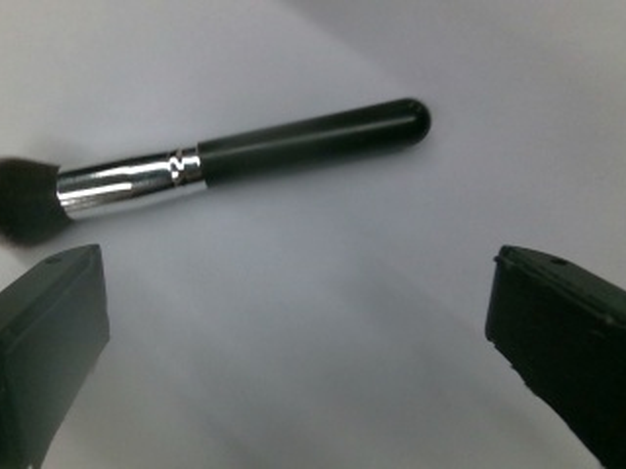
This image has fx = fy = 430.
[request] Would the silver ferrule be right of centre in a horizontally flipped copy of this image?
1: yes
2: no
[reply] 1
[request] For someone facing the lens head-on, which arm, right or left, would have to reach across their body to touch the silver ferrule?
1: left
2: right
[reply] 1
